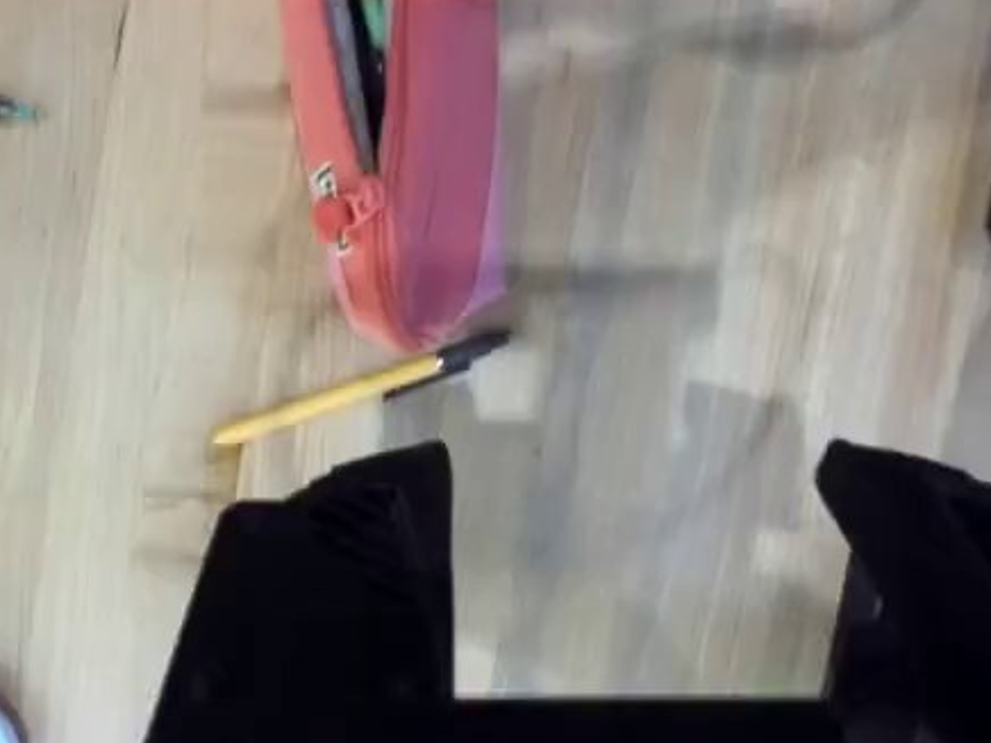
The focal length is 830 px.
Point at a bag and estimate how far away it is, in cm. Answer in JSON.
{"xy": [396, 105], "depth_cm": 29.4}
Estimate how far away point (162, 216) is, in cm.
39.5
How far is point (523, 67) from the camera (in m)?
0.380
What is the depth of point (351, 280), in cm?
31.6
